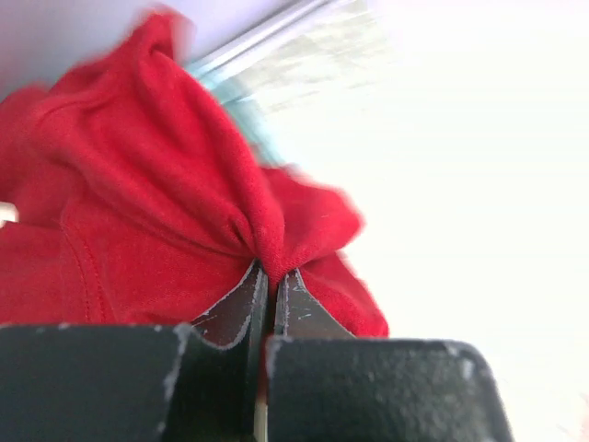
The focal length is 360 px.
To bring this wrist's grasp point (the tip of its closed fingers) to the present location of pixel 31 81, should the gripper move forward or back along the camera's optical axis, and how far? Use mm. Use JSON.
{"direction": "forward", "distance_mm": 141}

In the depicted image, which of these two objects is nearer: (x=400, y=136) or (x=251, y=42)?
(x=251, y=42)

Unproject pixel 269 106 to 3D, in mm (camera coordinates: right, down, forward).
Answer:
(-32, -154, 475)

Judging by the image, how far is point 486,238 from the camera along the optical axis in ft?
1.951

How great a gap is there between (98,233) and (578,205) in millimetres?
673

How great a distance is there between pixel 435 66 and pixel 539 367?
53.2cm

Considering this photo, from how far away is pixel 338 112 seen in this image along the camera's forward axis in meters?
0.516

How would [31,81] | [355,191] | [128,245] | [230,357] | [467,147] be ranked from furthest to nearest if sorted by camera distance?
[467,147]
[355,191]
[31,81]
[128,245]
[230,357]

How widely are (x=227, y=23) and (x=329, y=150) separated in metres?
0.208

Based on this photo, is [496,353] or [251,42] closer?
[251,42]

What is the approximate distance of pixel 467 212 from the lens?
1.921ft

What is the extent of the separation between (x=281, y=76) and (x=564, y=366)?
2.238 feet

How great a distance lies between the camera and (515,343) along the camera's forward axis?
1.925ft

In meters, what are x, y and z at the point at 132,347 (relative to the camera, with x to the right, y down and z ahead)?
(-0.015, 0.011, 0.033)

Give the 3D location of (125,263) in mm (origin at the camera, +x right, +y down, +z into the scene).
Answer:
(-80, 19, 171)

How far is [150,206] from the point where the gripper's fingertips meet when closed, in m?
0.068

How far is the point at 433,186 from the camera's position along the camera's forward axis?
565 millimetres

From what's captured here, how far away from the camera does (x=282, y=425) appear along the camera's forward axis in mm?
29

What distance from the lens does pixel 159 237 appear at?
17.1cm

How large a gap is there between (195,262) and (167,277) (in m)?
0.015

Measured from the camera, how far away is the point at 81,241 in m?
0.174

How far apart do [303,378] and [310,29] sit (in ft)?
1.876

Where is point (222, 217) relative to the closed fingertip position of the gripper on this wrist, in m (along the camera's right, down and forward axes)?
(-0.025, -0.020, 0.009)

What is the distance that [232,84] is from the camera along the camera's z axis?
1.505ft

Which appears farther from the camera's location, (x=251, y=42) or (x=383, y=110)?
(x=383, y=110)

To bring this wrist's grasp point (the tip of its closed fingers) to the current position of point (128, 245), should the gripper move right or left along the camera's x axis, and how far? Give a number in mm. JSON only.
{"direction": "left", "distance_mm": 74}

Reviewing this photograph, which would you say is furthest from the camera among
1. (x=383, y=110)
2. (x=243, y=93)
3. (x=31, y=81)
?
(x=383, y=110)
